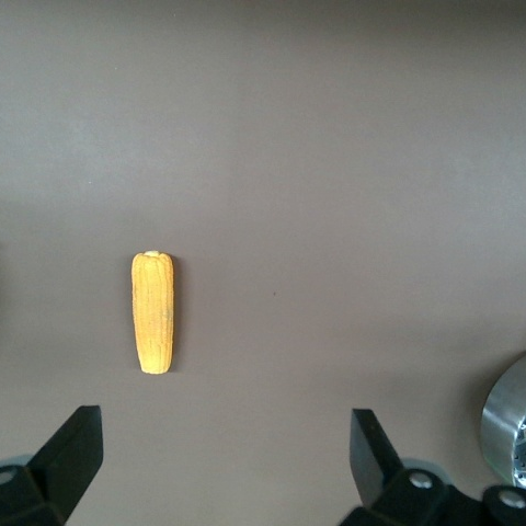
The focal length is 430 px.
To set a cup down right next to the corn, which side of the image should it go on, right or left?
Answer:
Left
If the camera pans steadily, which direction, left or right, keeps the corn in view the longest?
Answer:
Left
